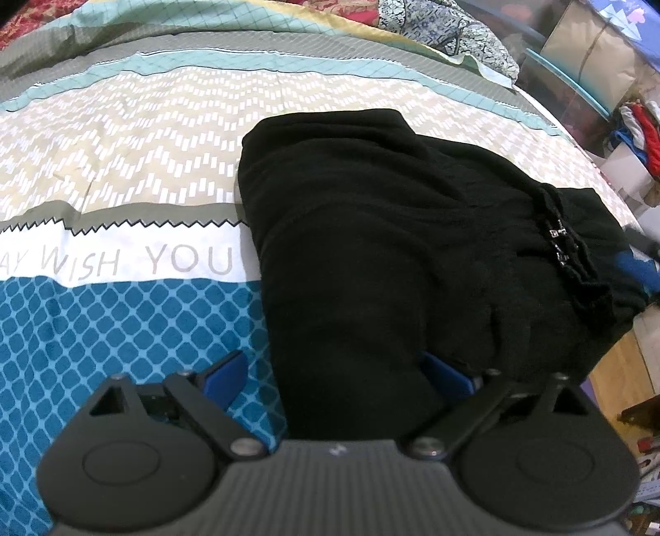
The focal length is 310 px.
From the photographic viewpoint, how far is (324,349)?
11.9 centimetres

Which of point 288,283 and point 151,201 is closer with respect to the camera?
point 288,283

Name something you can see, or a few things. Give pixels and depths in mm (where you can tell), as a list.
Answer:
- patterned bedsheet [124,173]: 183 mm
- black pants [413,256]

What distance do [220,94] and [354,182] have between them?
0.796 ft

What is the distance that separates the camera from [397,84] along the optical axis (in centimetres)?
37.5

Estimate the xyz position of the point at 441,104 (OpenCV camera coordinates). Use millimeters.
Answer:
(149, -257, 371)

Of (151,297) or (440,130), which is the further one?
(440,130)

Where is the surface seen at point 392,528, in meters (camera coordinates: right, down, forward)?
(0.009, 0.040, 0.038)

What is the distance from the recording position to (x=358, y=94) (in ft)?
1.108

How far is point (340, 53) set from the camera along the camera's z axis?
1.357ft

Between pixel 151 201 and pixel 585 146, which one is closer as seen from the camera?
pixel 151 201

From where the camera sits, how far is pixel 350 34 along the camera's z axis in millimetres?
456

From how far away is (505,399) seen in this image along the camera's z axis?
77 mm

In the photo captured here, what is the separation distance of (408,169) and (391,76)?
336 millimetres

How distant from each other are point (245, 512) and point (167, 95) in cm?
36.9

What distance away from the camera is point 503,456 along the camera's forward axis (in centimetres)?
5.2

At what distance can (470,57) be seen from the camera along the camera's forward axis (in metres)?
0.566

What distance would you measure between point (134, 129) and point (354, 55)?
0.390 metres
